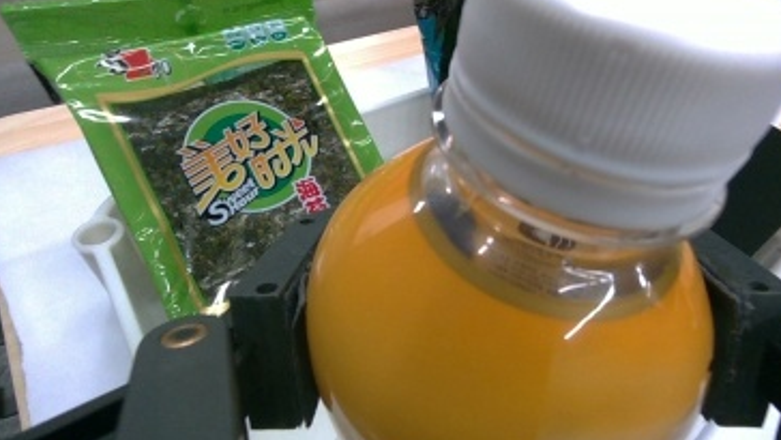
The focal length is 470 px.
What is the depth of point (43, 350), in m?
0.179
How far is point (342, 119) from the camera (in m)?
0.218
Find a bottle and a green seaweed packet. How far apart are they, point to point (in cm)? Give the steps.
Bottle: at (509, 312), depth: about 5.9 cm
Green seaweed packet: at (189, 71), depth: about 19.5 cm
Offset across the image: about 13.5 cm
Depth offset = 19.5 - 5.9 = 13.6 cm
Straight-line distance = sqrt(offset across the image^2 + depth offset^2) = sqrt(13.5^2 + 13.6^2) = 19.2 cm
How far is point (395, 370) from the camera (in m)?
0.062
